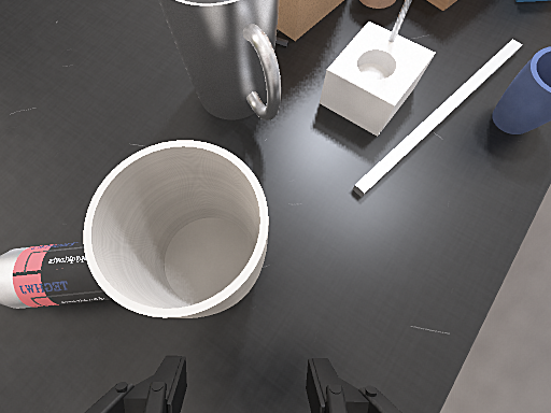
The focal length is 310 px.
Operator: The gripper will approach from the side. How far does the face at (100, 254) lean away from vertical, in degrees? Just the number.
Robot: 1
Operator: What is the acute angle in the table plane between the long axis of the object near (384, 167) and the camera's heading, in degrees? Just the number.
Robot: 43
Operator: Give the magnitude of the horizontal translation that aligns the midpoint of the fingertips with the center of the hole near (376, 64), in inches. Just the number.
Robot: 9.6
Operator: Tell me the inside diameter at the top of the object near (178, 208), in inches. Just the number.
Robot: 3.4
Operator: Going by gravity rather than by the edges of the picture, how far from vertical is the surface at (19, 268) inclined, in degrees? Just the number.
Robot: 86
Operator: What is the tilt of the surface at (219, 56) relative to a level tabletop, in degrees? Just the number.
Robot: 87
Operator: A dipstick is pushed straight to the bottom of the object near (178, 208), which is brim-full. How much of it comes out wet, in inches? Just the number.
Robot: 3.6
